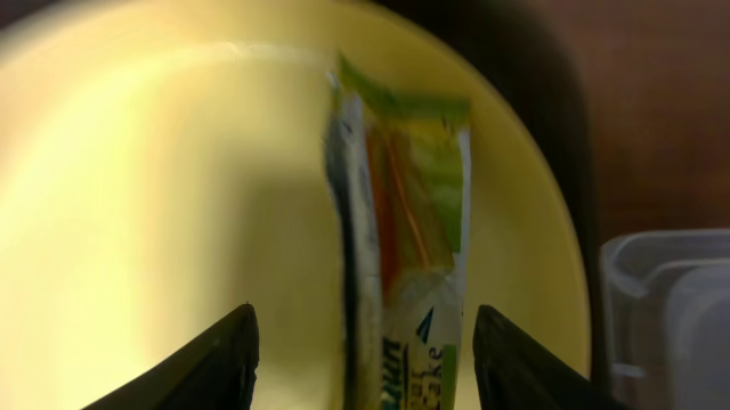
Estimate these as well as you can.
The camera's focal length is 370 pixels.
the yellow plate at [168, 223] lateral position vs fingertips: 5.8 cm to the left
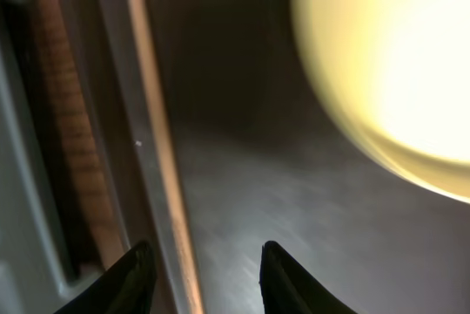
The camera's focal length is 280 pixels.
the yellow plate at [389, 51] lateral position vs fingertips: 8.4 cm to the right
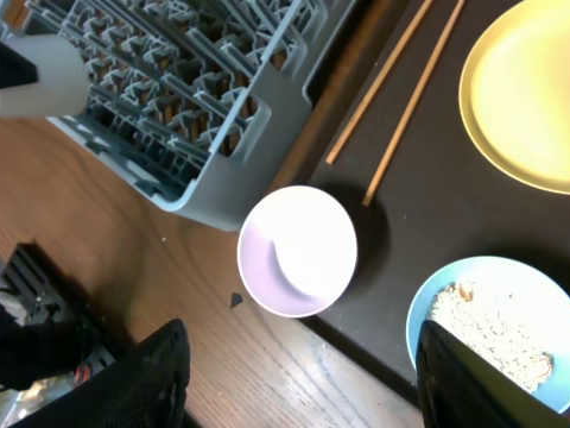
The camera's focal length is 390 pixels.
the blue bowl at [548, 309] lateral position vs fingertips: 19.5 cm to the right
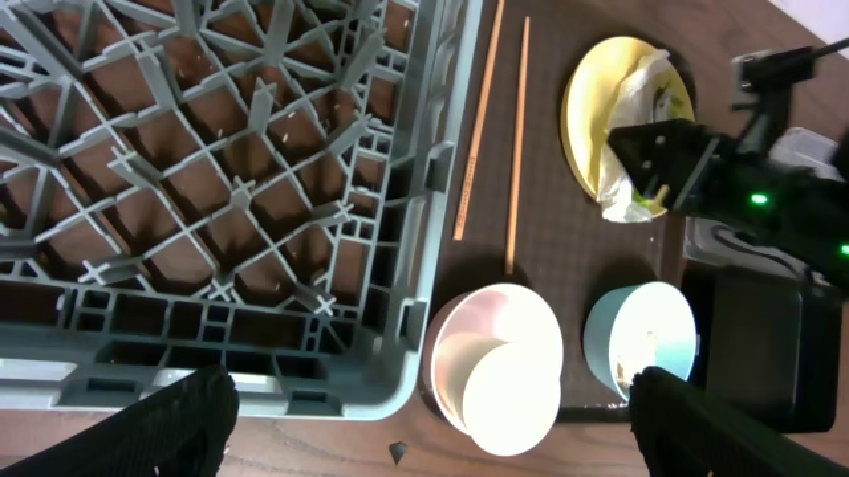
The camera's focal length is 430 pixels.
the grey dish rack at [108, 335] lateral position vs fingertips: 19.1 cm to the left
